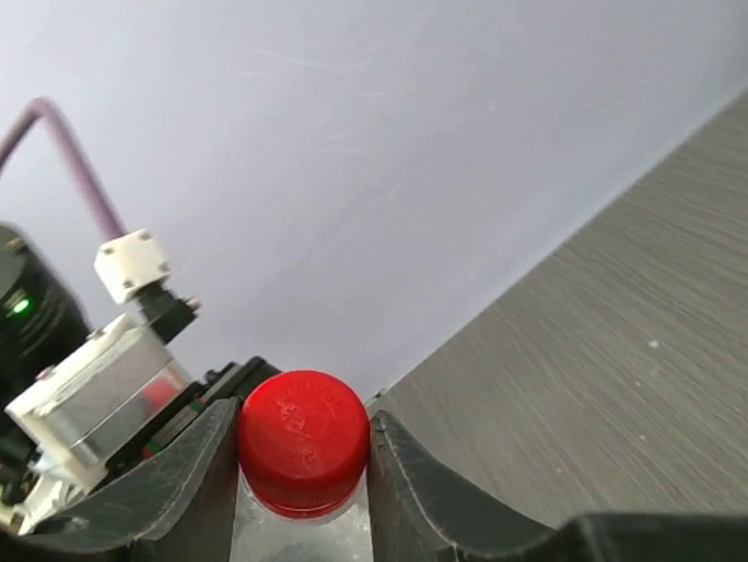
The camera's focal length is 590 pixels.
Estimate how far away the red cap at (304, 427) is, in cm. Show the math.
Physical size ≈ 3.4 cm
Edge pixels: (304, 371), (304, 517)
Size in pixels = 517 - 371 = 146 px
Depth = focal length * physical size / size in pixels = 590 * 3.4 / 146 = 13.7 cm
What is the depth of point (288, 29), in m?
0.626
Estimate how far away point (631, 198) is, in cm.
66.7
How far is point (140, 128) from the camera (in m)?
0.656
